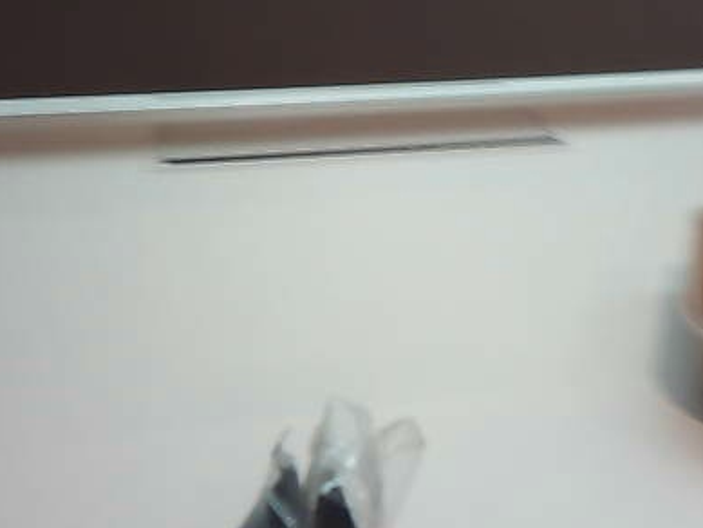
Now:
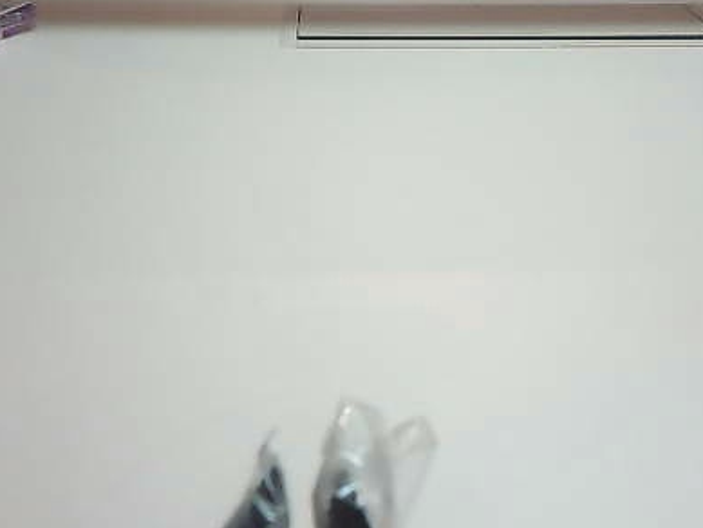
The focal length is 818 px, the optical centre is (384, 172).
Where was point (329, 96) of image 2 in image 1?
[197, 226]
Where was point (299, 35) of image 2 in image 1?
[169, 158]
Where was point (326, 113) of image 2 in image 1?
[193, 244]
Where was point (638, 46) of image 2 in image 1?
[484, 153]
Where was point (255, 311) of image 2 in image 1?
[124, 471]
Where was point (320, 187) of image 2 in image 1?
[188, 327]
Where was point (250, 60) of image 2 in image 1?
[118, 190]
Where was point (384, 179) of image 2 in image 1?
[249, 314]
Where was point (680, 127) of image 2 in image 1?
[519, 236]
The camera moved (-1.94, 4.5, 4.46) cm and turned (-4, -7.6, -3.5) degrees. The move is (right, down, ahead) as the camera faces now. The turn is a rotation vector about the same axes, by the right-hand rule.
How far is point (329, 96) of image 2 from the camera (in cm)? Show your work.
Match in image 1: (197, 226)
Lens distortion: small
Corrected for the turn = (197, 226) rotated by (4, 7.6, 3.5) degrees = (308, 160)
Disparity in y = 160 − 96 = 64 px
Pixels from centre = 160 − 172 = -12 px
Depth = (focal length × move down − pixels from centre × move ahead) / disparity = (818 × 4.5 − (-12) × 4.46) / 64 = (3681 − (-53.52)) / 64 = 3734.52 / 64 = 58.4 cm
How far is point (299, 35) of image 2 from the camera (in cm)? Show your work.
Match in image 1: (169, 158)
Lens distortion: small
Corrected for the turn = (169, 158) rotated by (4, 7.6, 3.5) degrees = (284, 92)
Disparity in y = 92 − 35 = 57 px
Pixels from centre = 92 − 172 = -80 px
Depth = (focal length × move down − pixels from centre × move ahead) / disparity = (818 × 4.5 − (-80) × 4.46) / 57 = (3681 − (-356.8)) / 57 = 4037.8 / 57 = 70.8 cm
